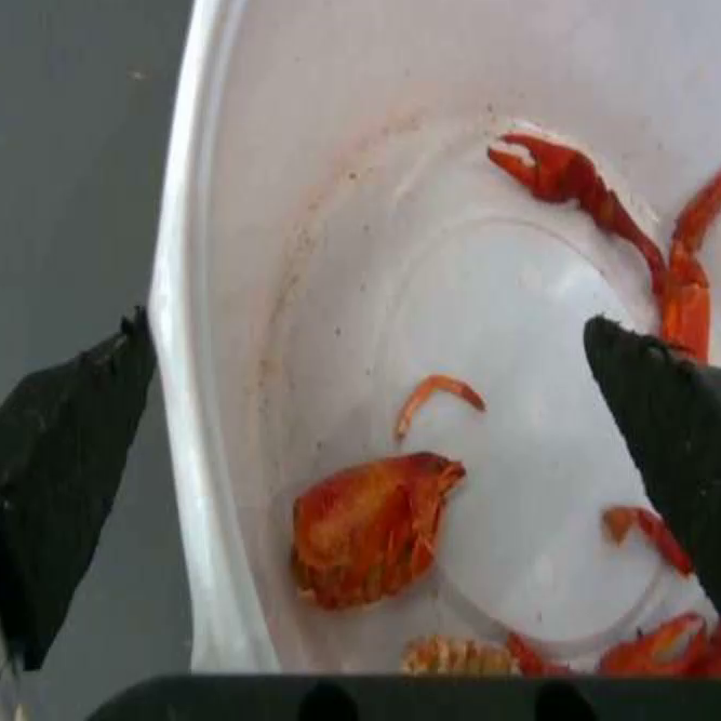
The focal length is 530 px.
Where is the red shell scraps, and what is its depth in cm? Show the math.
Location: (372, 526)
Endpoints: (291, 552), (442, 514)
Size in pixels = sqrt((442 - 291)^2 + (552 - 514)^2) = 156 px
Physical size: about 4.9 cm
Distance from the camera = focal length * physical size / size in pixels = 530 * 4.9 / 156 = 16.6 cm
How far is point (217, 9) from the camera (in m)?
0.086
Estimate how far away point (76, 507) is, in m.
0.087
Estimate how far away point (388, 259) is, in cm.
18.6
